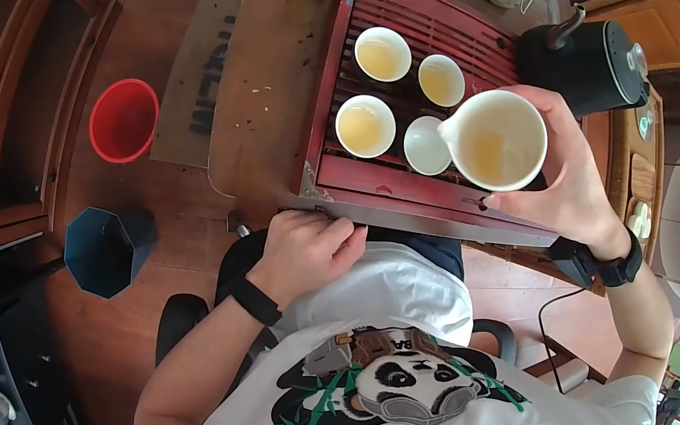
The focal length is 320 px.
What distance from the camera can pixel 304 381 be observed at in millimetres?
250

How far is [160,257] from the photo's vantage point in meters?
0.899

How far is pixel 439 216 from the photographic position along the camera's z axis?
0.343m

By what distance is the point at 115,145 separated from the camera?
2.366 ft

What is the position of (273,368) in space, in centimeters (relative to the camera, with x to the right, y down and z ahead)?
(-6.8, 15.5, 28.5)

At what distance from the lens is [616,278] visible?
0.650ft

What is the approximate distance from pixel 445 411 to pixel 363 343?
0.388 feet

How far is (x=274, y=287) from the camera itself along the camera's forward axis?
0.308 meters

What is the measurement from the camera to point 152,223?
0.894 meters

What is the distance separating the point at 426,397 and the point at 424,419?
0.90 inches

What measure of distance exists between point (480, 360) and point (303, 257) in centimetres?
21.6

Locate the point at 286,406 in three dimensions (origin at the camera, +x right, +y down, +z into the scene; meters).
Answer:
(-0.044, 0.151, 0.211)

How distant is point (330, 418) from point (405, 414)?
2.14 inches

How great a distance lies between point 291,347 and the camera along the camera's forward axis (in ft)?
1.039

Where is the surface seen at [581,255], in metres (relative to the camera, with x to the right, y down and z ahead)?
(0.232, 0.039, 0.238)

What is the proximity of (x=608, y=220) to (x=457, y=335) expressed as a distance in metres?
0.292

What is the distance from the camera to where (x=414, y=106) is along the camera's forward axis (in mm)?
315
